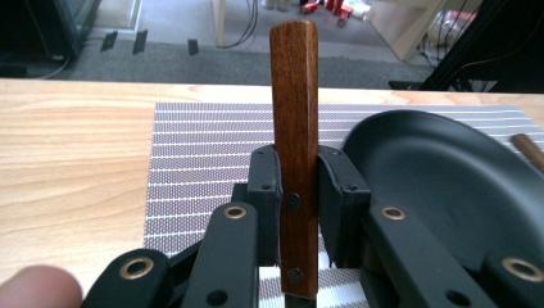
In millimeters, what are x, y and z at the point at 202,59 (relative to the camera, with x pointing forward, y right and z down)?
(1395, -352, -475)

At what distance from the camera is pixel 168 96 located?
0.262 metres

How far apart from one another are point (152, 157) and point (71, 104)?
0.091 meters

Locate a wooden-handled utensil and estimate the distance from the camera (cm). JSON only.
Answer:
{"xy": [295, 148], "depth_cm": 9.3}

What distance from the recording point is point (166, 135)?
0.762 feet

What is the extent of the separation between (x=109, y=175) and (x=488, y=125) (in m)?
0.398

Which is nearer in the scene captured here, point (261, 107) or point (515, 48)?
point (261, 107)

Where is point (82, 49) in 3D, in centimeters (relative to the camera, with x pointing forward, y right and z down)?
(124.8, -85.7, -47.4)

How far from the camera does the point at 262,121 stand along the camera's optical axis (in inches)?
10.36

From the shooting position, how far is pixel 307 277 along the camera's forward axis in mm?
100

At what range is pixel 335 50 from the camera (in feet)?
5.571

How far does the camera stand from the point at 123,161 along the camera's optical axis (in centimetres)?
21.0

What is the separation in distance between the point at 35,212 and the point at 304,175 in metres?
0.183

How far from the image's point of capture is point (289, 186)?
96mm

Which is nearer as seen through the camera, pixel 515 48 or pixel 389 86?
pixel 515 48

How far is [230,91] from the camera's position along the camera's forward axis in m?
0.283

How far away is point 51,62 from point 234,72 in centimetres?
73.6

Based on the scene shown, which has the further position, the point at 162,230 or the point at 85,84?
the point at 85,84
